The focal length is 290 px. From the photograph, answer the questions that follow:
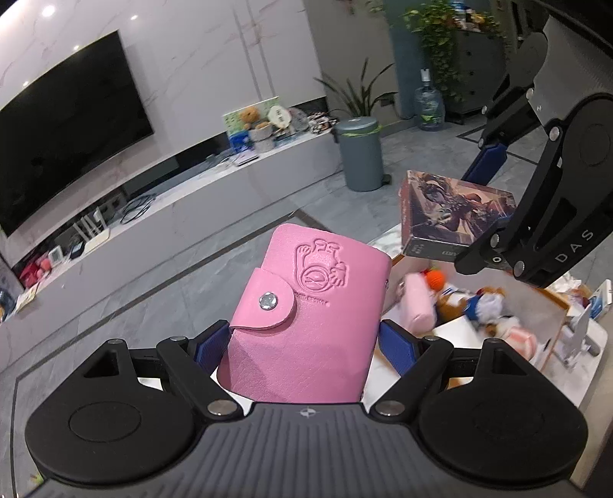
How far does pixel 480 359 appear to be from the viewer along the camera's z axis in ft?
0.257

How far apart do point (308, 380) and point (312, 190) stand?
161.3cm

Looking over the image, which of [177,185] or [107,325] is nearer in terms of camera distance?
[107,325]

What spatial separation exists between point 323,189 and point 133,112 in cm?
114.3

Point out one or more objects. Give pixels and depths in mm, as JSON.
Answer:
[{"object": "pink leather snap-flap card wallet", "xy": [307, 318], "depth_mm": 134}]

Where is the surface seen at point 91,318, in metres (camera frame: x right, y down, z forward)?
(-1.219, 0.314, 1.250)

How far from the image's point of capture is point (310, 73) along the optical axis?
5.075 ft

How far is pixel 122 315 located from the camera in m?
1.212

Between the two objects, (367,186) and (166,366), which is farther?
(367,186)

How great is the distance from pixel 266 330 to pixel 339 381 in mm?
41

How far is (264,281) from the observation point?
14.1cm

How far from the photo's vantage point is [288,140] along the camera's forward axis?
1.584m

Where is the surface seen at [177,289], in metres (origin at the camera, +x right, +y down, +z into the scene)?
(-0.629, 0.127, 1.264)

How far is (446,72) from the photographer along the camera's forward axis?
1.781 metres

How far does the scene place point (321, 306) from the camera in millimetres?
137

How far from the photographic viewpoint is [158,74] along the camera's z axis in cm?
112.2

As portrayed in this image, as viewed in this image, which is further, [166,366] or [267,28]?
[267,28]

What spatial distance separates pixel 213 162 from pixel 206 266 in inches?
25.70
